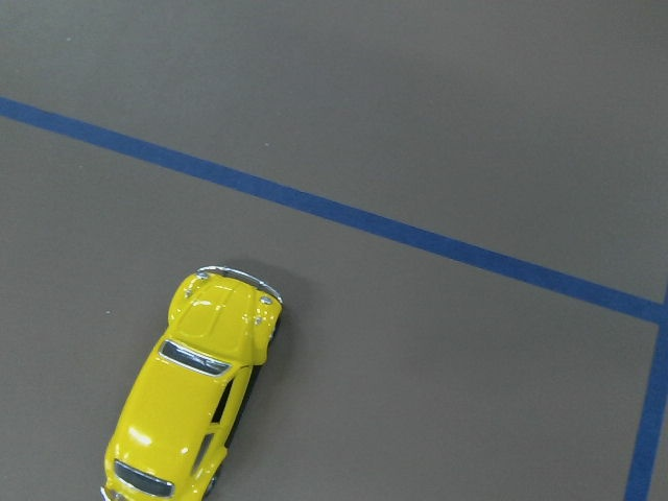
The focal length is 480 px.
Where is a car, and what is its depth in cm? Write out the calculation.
Position in the image: (184, 404)
Endpoints: (140, 371), (240, 413)
Span in the image = √((240 - 140)² + (413 - 371)²) = 108 px
Physical span ≈ 4.7 cm
Distance = focal length × physical span / span in the image = 480 × 4.7 / 108 = 20.9 cm
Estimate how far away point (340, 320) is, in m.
0.234
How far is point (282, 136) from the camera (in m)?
0.251
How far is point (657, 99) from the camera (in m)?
0.252
